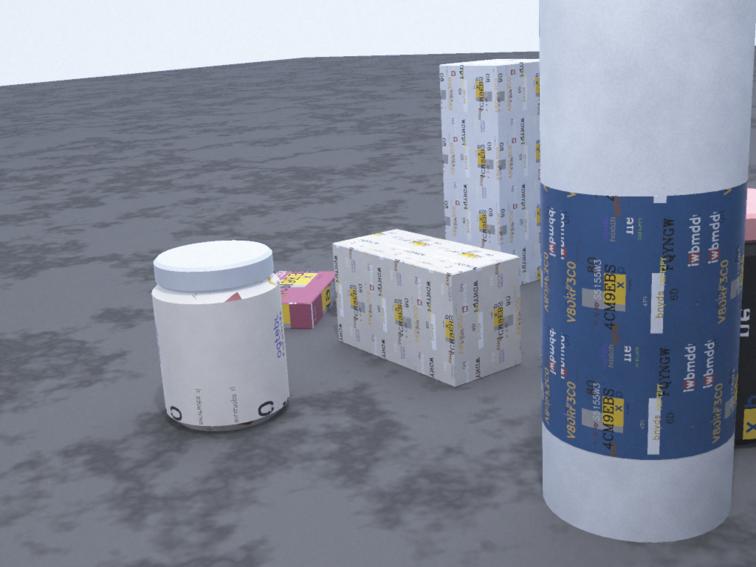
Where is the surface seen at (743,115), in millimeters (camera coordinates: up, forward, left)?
(68, 381, -147)

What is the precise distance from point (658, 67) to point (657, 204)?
5.4cm

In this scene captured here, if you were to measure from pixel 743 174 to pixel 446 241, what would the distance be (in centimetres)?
29.4

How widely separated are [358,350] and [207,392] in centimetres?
16.1

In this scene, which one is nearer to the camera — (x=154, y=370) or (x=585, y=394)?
(x=585, y=394)

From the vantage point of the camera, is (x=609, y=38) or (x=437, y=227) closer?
(x=609, y=38)

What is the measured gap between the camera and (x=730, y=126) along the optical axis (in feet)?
1.234

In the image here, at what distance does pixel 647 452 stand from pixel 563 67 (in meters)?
0.167

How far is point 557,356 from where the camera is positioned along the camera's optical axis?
0.421m

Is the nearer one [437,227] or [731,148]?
[731,148]

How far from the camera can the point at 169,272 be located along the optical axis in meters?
0.535

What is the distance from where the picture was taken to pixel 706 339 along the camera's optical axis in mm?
396

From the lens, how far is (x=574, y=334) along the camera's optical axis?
409 mm

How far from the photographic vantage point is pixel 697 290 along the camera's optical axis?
0.388 m

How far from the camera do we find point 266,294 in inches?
21.58

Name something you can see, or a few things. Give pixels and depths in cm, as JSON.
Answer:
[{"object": "jar", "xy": [220, 334], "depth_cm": 53.6}]

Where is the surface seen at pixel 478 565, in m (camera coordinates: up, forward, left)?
(-0.122, 0.407, -0.043)

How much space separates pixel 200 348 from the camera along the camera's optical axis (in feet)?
1.765
